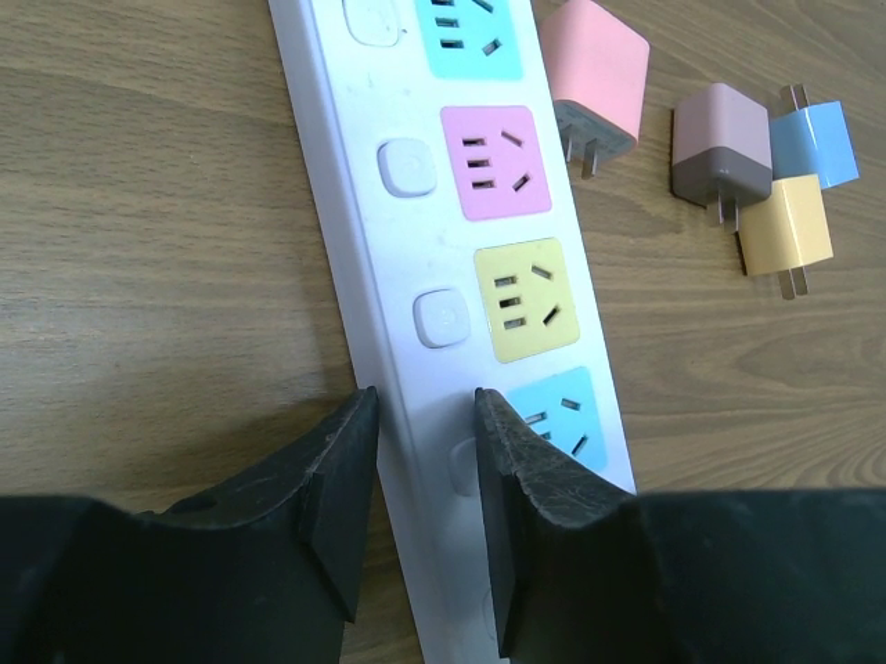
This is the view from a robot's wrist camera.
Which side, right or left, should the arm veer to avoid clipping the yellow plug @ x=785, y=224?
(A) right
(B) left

(B) left

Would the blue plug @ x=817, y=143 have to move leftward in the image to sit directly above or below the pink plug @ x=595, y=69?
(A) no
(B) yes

(B) yes

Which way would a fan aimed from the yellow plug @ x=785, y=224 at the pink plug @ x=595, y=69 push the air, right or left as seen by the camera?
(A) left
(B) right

(A) left

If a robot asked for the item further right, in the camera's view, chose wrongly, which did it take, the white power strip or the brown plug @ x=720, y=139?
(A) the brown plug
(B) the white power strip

(B) the white power strip

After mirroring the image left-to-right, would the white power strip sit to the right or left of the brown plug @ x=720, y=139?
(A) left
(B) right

(B) right

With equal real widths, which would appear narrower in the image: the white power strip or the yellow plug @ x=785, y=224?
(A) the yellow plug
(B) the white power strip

(A) the yellow plug

